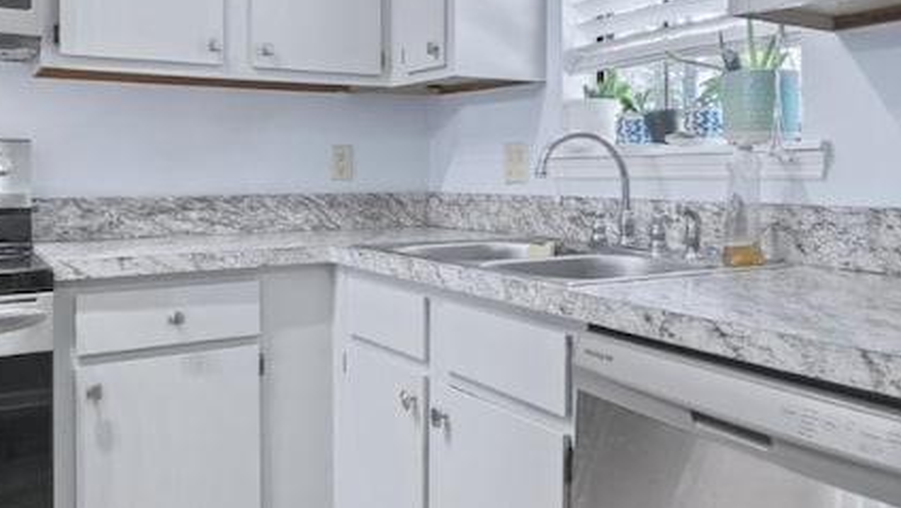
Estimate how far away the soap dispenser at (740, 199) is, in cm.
160.7
